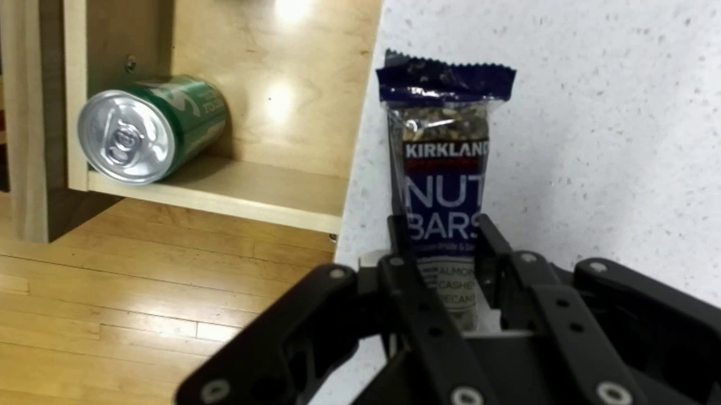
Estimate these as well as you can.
Give me the range from the camera to the nut bar.

13.4 centimetres.

the green Sprite can how wide

5.7 centimetres.

Estimate the camera's range to the green Sprite can.

26.7 centimetres.

